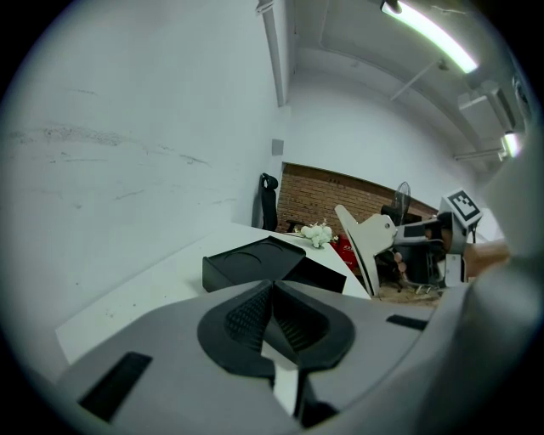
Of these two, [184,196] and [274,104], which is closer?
[184,196]

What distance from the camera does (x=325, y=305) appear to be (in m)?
0.06

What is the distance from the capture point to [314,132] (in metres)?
1.56

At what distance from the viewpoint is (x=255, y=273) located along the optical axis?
246 millimetres

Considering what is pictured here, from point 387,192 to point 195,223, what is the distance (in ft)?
8.51

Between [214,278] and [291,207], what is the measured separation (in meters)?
1.83

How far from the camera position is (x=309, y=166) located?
5.693 ft

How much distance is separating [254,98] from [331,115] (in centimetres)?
147.0

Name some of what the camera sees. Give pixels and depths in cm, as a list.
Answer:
- container (254, 262): 28.7 cm

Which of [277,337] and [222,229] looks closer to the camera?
[277,337]

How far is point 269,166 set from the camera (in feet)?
5.42

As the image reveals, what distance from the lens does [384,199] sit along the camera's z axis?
1.73 m

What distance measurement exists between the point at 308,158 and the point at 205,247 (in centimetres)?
171.4

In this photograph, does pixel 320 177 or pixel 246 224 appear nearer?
pixel 246 224

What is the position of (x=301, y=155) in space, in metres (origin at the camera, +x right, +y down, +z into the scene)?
(0.413, -0.877, 1.654)

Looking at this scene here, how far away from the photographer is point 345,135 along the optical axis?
4.960ft

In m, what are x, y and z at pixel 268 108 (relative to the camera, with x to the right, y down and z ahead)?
(-0.031, -1.032, 0.988)

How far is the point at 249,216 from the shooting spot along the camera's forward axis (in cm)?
119.8
